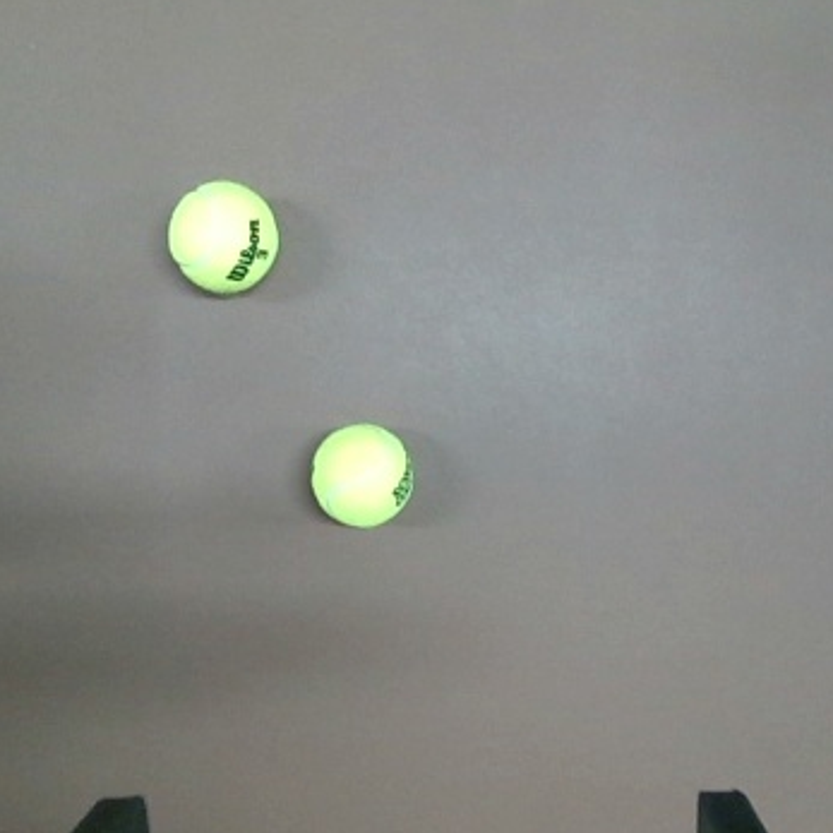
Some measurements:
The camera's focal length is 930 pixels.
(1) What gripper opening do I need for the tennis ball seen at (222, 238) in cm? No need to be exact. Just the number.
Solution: 7
